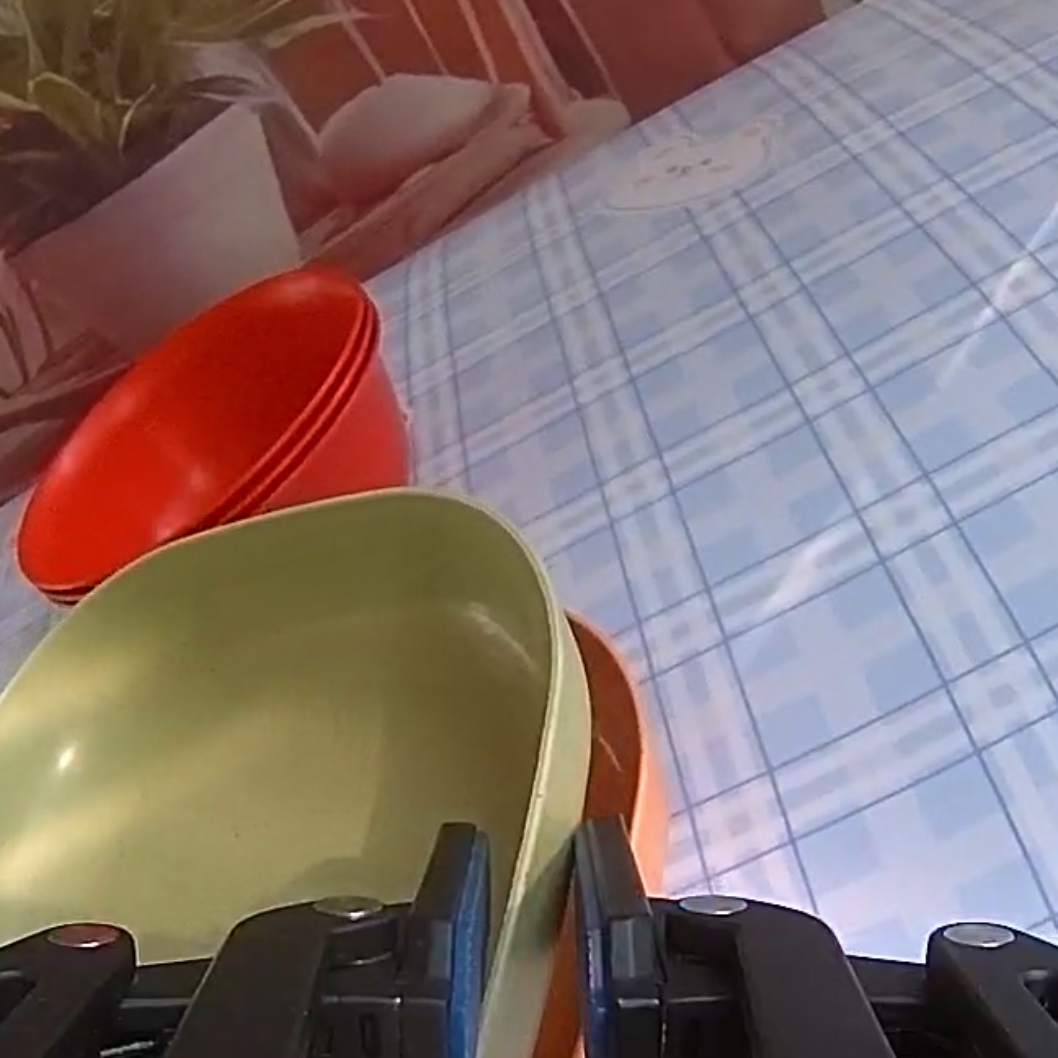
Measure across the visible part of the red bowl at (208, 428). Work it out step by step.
True size ≈ 11.9 cm
Edge pixels: (24, 574), (367, 297)
Apparent size = sqrt((367 - 24)^2 + (574 - 297)^2) = 441 px
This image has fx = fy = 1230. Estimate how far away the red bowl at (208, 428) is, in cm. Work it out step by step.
Distance = focal length * true size / apparent size = 1230 * 11.9 / 441 = 33.2 cm
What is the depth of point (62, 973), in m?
0.08
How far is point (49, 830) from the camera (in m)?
0.20
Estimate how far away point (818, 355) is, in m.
0.29
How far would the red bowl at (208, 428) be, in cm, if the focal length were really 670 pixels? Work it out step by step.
Distance = focal length * true size / apparent size = 670 * 11.9 / 441 = 18.1 cm
